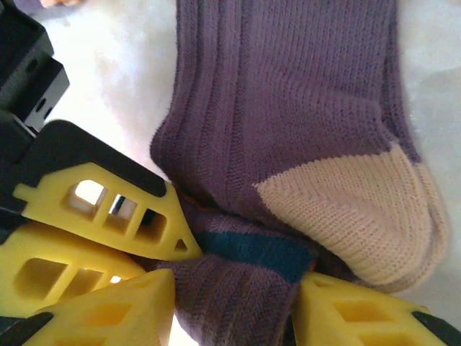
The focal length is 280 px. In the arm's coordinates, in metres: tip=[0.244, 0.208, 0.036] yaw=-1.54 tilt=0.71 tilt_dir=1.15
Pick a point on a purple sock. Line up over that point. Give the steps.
Purple sock: pixel (288, 94)
Spot straight below the gripper: (232, 283)
Gap right in the image ≈ 0.008 m
Gap up in the image ≈ 0.062 m
Image right, in the arm's axes = (cos(yaw), sin(yaw)) = (cos(-1.54), sin(-1.54)) = (0.031, -1.000)
Image up, in the arm's axes = (-sin(yaw), cos(yaw)) = (1.000, 0.031)
Move = gap right * image right + gap up * image up = 0.008 * (0.031, -1.000) + 0.062 * (1.000, 0.031) = (0.062, -0.006) m
Target = tip + move = (0.244, 0.208) + (0.062, -0.006) = (0.306, 0.202) m
Length of the move = sqrt(0.062^2 + (-0.006)^2) = 0.062 m
Lined up already (within 0.02 m)? 0.062 >= 0.02, so no
